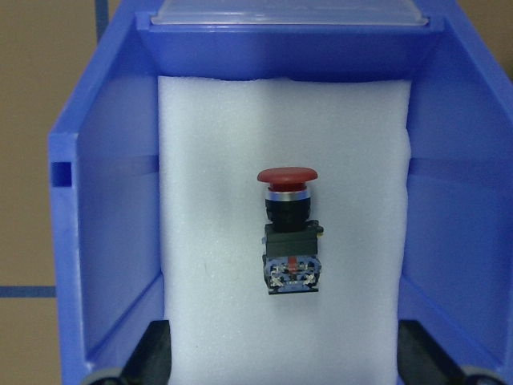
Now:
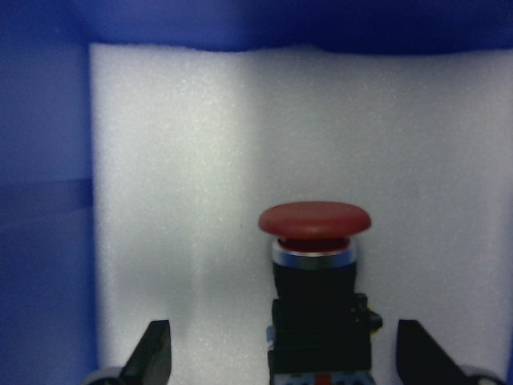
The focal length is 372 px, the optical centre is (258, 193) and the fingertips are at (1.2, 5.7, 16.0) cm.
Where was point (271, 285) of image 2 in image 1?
[264, 215]
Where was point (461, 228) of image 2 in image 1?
[373, 182]
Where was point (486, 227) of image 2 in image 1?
[387, 181]
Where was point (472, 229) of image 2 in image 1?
[379, 183]
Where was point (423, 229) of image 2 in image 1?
[351, 183]
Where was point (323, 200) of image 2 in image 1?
[293, 166]
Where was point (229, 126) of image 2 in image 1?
[239, 124]
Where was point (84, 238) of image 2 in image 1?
[155, 189]
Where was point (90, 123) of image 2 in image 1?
[158, 122]
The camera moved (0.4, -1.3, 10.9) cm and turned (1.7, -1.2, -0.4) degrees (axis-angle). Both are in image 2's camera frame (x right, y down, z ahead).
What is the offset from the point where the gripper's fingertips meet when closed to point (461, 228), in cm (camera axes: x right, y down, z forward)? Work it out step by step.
Match in image 1: (373, 182)
Lens distortion: small
Without the rotation = (373, 182) rotated by (-1.7, 1.2, 0.4) degrees = (382, 194)
Disparity in x = 382 − 461 = -79 px
Pixels from centre = 382 − 258 = 124 px
Depth = (focal length × move right − pixels from centre × move ahead) ÷ disparity = (372 × 0.4 − 124 × 10.9) ÷ (-79) = (148.8 − 1351.6) ÷ (-79) = -1202.8 ÷ (-79) = 15.2 cm
Right of the camera = (x − centre x) × depth ÷ focal length = (461 − 258) × 15.2 ÷ 372 = 8.3 cm
Down from the camera = (y − centre y) × depth ÷ focal length = (228 − 193) × 15.2 ÷ 372 = 1.4 cm
From the fingertips = (right, down, depth) − fingertips = (8.3, 1.4, 15.2) − (1.2, 5.7, 16.0) = (7.1, -4.3, -0.8) cm
Between the fingers? no
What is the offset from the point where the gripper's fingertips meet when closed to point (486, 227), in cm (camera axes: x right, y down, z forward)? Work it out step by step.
Match in image 1: (387, 181)
Lens distortion: small
Without the rotation = (387, 181) rotated by (-1.7, 1.2, 0.4) degrees = (396, 193)
Disparity in x = 396 − 486 = -90 px
Pixels from centre = 396 − 258 = 138 px
Depth = (focal length × move right − pixels from centre × move ahead) ÷ disparity = (372 × 0.4 − 138 × 10.9) ÷ (-90) = (148.8 − 1504.2) ÷ (-90) = -1355.4 ÷ (-90) = 15.1 cm
Right of the camera = (x − centre x) × depth ÷ focal length = (486 − 258) × 15.1 ÷ 372 = 9.3 cm
Down from the camera = (y − centre y) × depth ÷ focal length = (227 − 193) × 15.1 ÷ 372 = 1.4 cm
From the fingertips = (right, down, depth) − fingertips = (9.3, 1.4, 15.1) − (1.2, 5.7, 16.0) = (8.1, -4.3, -0.9) cm
Between the fingers? no
